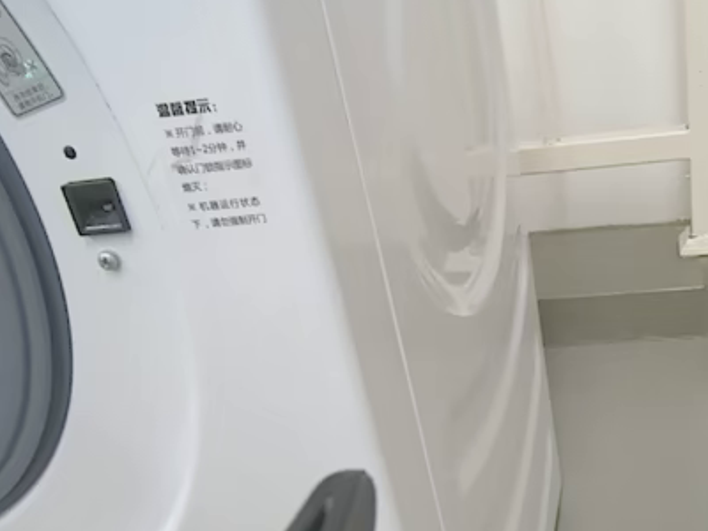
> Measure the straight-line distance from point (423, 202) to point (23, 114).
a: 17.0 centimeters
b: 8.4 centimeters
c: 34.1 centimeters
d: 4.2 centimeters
a
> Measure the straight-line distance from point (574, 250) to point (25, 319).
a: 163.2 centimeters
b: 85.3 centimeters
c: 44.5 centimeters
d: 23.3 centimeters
b
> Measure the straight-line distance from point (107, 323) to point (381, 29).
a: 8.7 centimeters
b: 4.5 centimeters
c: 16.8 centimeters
c
